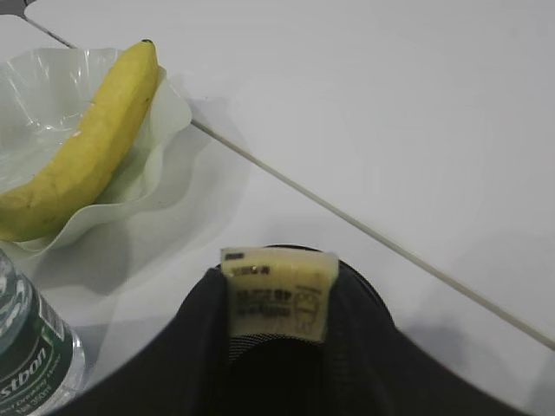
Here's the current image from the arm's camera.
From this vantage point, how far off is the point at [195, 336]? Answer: 82 millimeters.
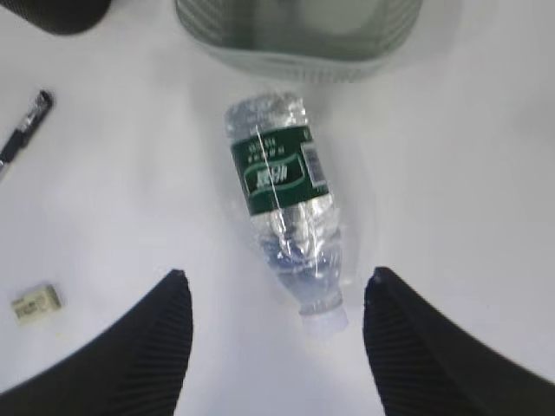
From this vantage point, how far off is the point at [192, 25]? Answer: 264 millimeters.
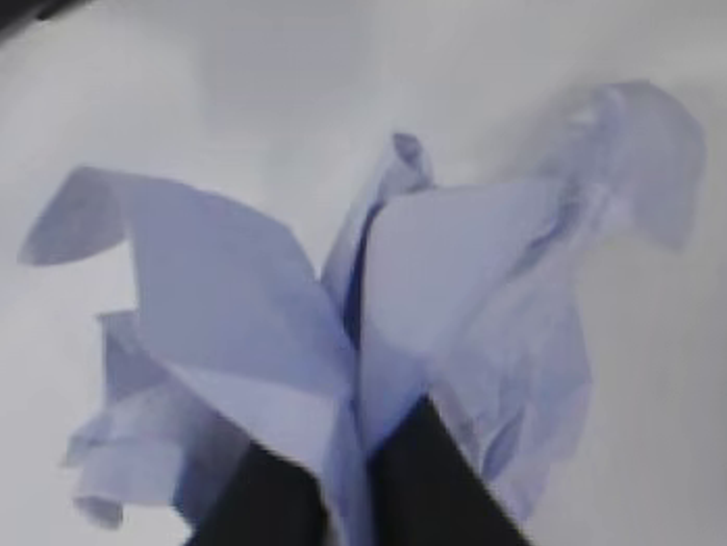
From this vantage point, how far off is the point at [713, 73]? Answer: 183 millimeters.
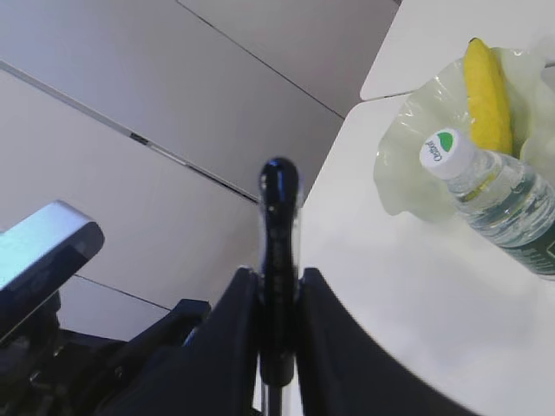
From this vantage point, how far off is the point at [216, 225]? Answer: 1312 millimeters.
